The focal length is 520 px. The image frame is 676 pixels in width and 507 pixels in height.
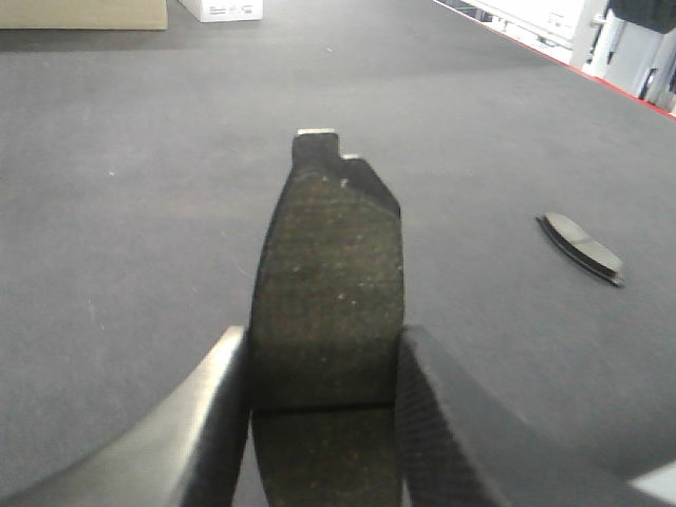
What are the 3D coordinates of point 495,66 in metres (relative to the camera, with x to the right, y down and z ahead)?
(0.345, -0.333, 1.058)

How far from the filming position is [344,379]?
0.113 m

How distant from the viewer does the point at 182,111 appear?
752 millimetres

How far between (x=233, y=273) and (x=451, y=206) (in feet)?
0.889

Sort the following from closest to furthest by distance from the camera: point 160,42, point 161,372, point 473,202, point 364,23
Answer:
point 161,372 < point 473,202 < point 160,42 < point 364,23

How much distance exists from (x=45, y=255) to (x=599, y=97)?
3.044ft

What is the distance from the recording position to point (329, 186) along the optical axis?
11.6 cm

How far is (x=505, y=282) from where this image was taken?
502mm

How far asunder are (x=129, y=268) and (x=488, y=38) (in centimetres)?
105.1

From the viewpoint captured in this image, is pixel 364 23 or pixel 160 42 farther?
pixel 364 23

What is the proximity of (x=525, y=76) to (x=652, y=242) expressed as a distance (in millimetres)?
535

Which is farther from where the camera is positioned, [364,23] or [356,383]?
[364,23]

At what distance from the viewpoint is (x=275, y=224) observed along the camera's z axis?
11.6cm

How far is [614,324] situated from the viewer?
1.547ft

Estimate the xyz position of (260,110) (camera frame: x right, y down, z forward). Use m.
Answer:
(-0.097, -0.180, 0.782)

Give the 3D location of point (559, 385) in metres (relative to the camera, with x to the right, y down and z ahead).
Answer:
(0.184, 0.122, 0.413)

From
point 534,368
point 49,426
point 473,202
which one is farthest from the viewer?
point 473,202

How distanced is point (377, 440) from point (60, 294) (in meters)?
0.404

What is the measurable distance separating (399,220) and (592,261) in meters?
0.478

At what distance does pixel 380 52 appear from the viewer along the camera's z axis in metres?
1.066

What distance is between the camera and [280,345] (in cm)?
11.4

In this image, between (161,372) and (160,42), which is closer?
(161,372)

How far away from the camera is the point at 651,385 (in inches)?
16.59
